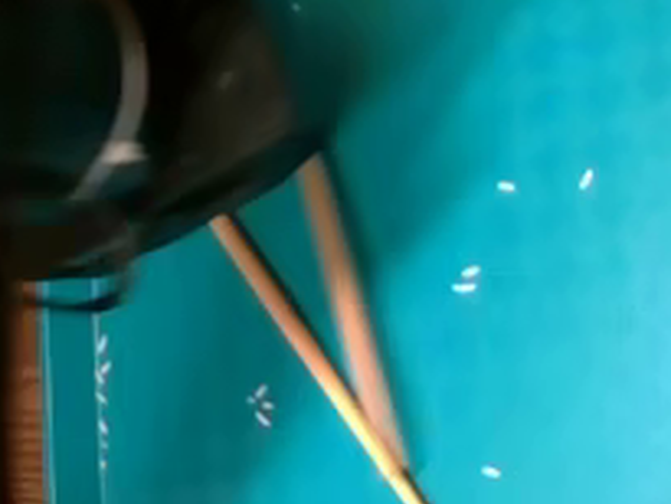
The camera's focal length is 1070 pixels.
What depth does the camera see the surface at (538, 427) at? -> 0.324 m
What depth does the camera see the surface at (103, 204) at? -> 0.273 m
What depth does the camera see the surface at (181, 260) at? -> 0.402 m
What depth does the camera see the surface at (99, 342) at? -> 0.417 m
What depth does the camera see the surface at (610, 83) at? -> 0.329 m
What depth does the camera see the surface at (234, 135) at? -> 0.263 m
